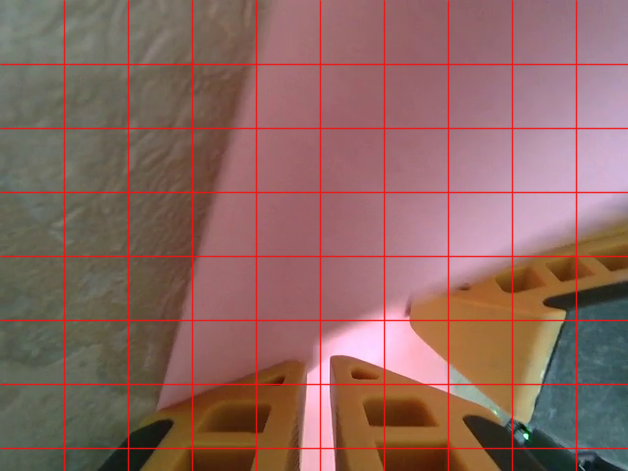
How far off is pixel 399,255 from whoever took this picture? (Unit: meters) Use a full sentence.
The range from the camera to pixel 399,255 is 0.098 m.

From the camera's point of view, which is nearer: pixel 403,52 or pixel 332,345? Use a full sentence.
The nearer to the camera, of pixel 403,52 and pixel 332,345, is pixel 403,52.

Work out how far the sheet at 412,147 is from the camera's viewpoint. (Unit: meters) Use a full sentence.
The estimated depth of the sheet at 412,147 from the camera is 0.083 m.

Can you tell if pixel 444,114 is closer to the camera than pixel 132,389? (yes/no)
No.

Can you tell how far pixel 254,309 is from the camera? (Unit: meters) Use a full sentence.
In camera coordinates, pixel 254,309 has a depth of 0.076 m.

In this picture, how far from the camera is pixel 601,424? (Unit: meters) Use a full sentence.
In this image, the depth of pixel 601,424 is roughly 0.096 m.

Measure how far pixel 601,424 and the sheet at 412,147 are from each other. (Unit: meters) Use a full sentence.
The distance from pixel 601,424 to the sheet at 412,147 is 0.085 m.

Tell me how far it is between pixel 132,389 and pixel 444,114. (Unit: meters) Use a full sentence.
The estimated distance from pixel 444,114 to pixel 132,389 is 0.081 m.

